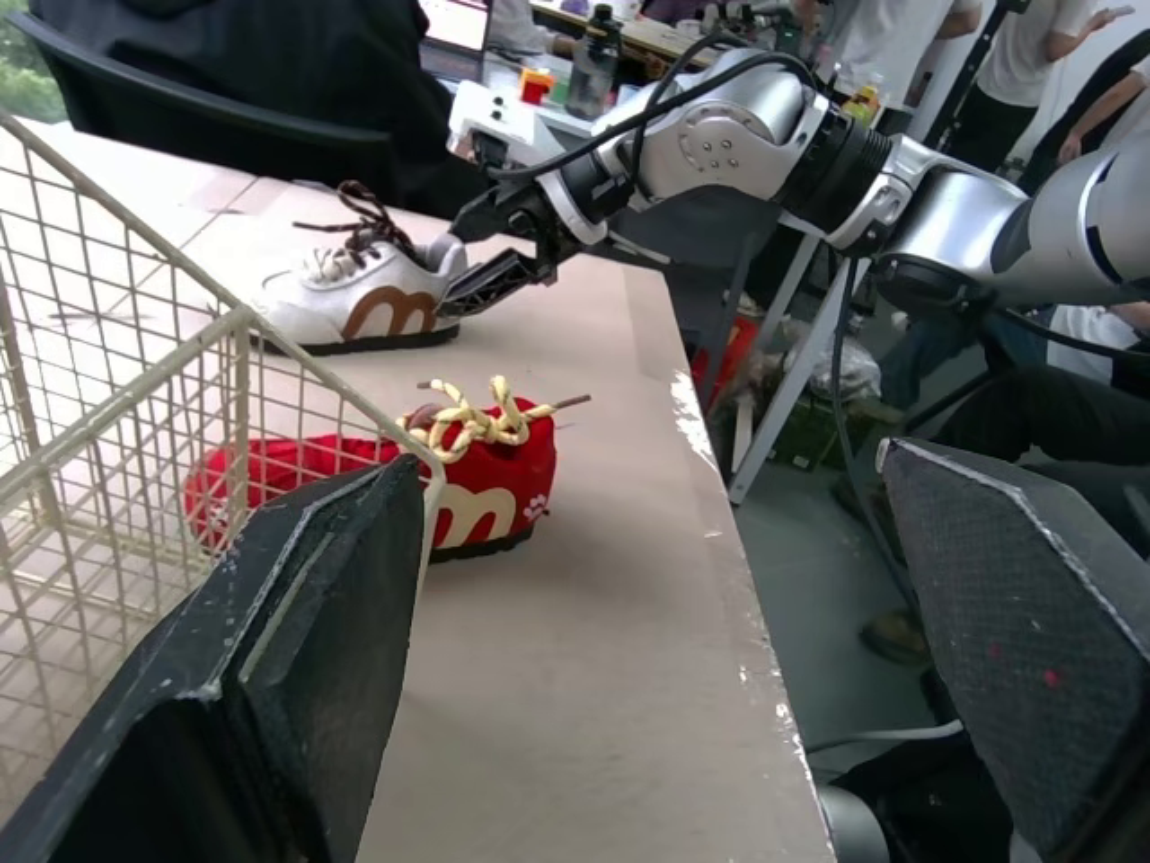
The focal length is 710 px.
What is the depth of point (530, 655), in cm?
30.6
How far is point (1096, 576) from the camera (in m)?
0.062
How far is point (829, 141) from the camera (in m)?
0.353
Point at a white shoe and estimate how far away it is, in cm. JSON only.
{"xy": [362, 295], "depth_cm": 42.2}
